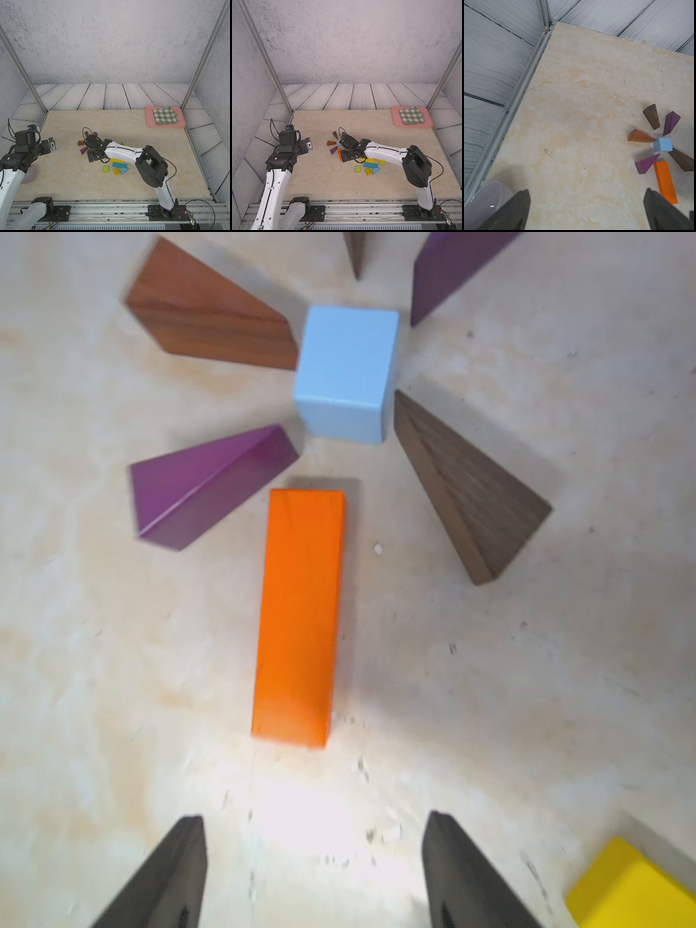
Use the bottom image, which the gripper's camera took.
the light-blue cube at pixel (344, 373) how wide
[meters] The light-blue cube at pixel (344, 373) measures 0.03 meters across.
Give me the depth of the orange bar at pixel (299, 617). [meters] The orange bar at pixel (299, 617) sits 0.14 meters from the camera.
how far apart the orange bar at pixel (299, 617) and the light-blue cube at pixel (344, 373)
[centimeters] Measured point to point, the orange bar at pixel (299, 617) and the light-blue cube at pixel (344, 373) are 8 centimeters apart.
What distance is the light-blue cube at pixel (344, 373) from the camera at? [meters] Measured from the camera, the light-blue cube at pixel (344, 373) is 0.12 meters away.
